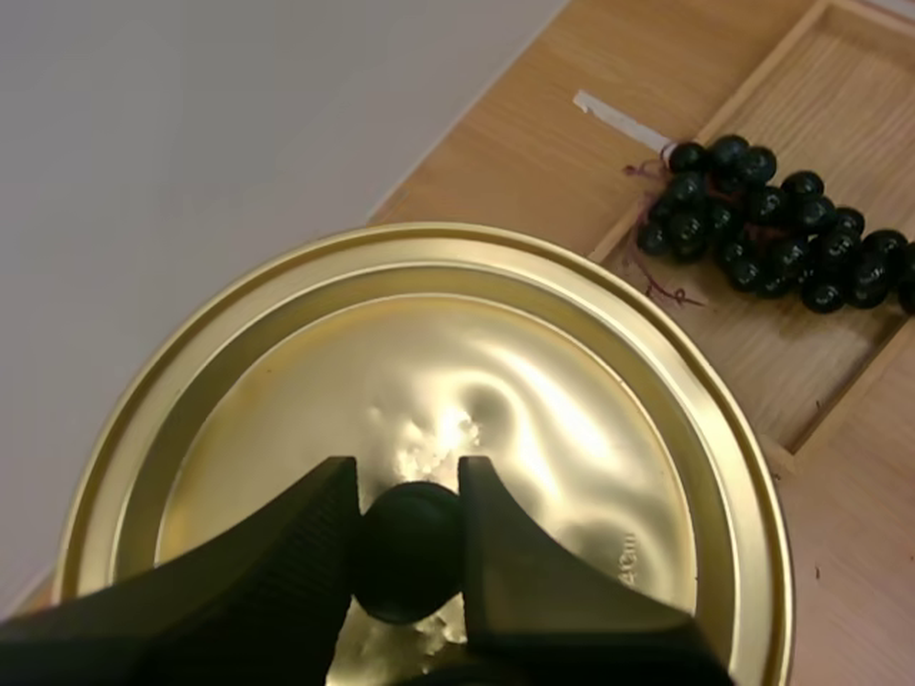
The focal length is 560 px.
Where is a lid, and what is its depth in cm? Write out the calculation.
Position in the image: (408, 349)
Endpoints: (126, 394), (768, 475)
Span in the image = √((768 − 126)² + (475 − 394)²) = 647 px
Actual span ≈ 15.8 cm
Distance from the camera = focal length × actual span ÷ span in the image = 560 × 15.8 ÷ 647 = 13.7 cm
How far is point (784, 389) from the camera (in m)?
0.305
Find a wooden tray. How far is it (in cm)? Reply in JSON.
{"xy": [827, 100], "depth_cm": 34.3}
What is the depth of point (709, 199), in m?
0.306
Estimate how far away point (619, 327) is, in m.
0.139
